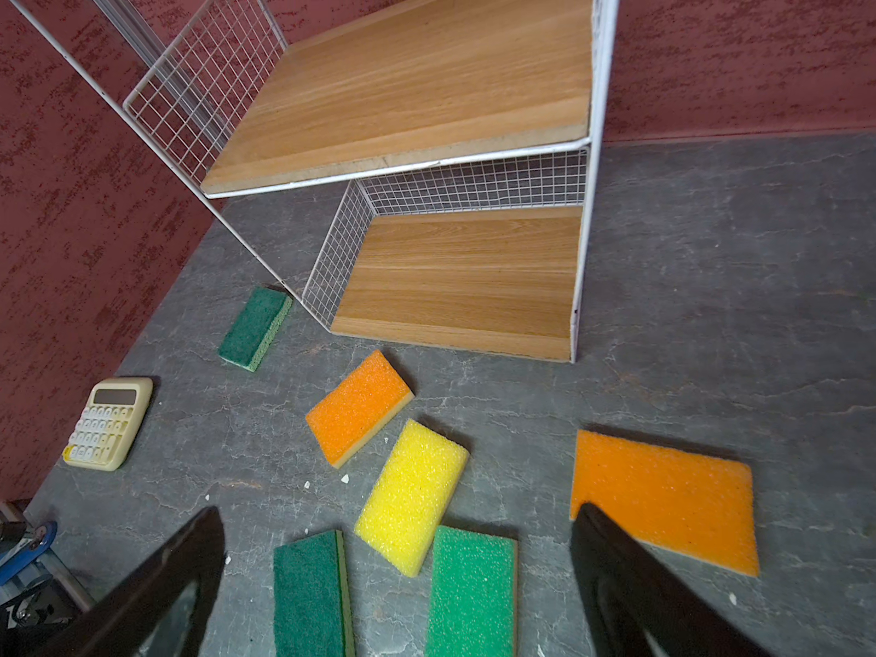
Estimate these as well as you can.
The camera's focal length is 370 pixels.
Hey, how wide's the yellow sponge near <414, 487>?

about 6.8 cm

Camera distance of the yellow sponge near <414, 487>?

about 35.2 cm

Pick the farther one: the orange sponge near <677, 498> or the dark green rectangular foam sponge near <257, 324>.

the dark green rectangular foam sponge

